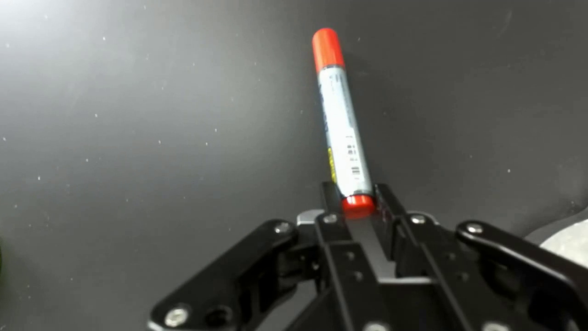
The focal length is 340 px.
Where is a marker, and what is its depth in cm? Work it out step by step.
Position in the image: (345, 124)
Edge pixels: (324, 123), (355, 116)
Size in pixels = sqrt((355 - 324)^2 + (123 - 116)^2) = 32 px
Actual size: about 1.7 cm
Depth = focal length * actual size / size in pixels = 340 * 1.7 / 32 = 18.1 cm
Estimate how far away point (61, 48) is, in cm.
23.8
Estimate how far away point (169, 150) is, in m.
0.228
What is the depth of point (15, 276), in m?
0.221
